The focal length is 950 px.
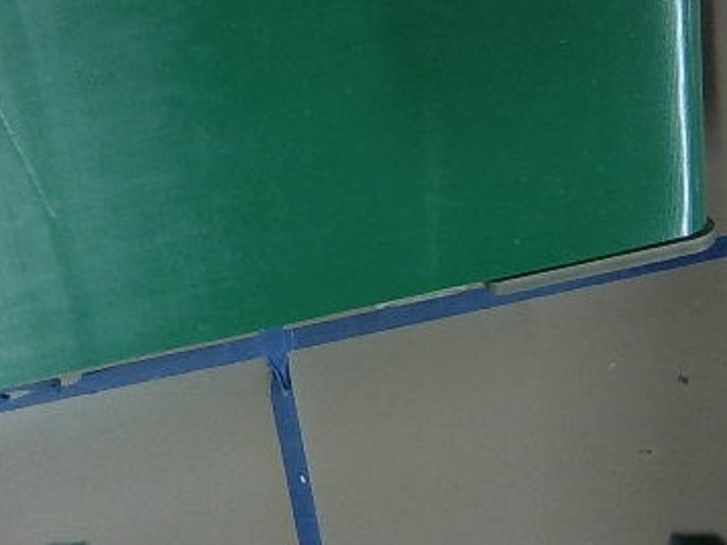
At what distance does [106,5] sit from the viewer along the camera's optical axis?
259mm

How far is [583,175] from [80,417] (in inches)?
8.72

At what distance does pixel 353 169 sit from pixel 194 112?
52mm

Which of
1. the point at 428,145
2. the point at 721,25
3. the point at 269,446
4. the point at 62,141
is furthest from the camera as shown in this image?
the point at 269,446

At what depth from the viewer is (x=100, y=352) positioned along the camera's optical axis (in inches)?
11.75

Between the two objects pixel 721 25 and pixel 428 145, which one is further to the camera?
pixel 721 25

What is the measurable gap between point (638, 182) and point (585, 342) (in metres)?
0.12

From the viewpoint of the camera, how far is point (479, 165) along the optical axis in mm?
297

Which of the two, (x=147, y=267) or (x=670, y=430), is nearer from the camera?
(x=147, y=267)

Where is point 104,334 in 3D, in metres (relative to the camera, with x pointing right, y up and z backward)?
(-0.082, -0.020, -0.296)

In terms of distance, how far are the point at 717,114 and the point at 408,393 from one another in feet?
0.56

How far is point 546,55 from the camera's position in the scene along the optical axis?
288 mm

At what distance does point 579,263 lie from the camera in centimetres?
31.9

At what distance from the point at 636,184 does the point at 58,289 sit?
0.19 meters

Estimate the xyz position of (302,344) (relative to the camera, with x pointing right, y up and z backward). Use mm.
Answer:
(-25, -30, -390)

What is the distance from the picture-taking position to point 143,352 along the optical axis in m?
0.30

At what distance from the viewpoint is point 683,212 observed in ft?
1.03

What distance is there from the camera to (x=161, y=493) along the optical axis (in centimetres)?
40.6

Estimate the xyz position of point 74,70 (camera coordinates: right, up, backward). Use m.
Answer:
(-0.083, 0.058, -0.264)

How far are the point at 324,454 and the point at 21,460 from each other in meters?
0.13

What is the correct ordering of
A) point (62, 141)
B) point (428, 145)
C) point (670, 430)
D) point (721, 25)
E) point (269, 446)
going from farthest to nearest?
point (670, 430) → point (269, 446) → point (721, 25) → point (428, 145) → point (62, 141)

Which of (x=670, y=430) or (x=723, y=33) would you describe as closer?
(x=723, y=33)

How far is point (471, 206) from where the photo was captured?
30.2 cm
